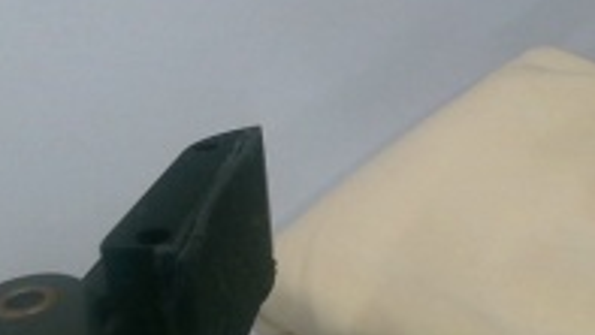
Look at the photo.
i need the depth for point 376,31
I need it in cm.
31.5 cm

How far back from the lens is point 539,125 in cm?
19.7 cm

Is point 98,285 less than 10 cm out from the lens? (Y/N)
Y

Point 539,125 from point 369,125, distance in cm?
8.5 cm

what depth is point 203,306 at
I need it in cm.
8.1 cm

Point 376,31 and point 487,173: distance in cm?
14.9 cm

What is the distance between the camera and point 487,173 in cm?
18.2 cm

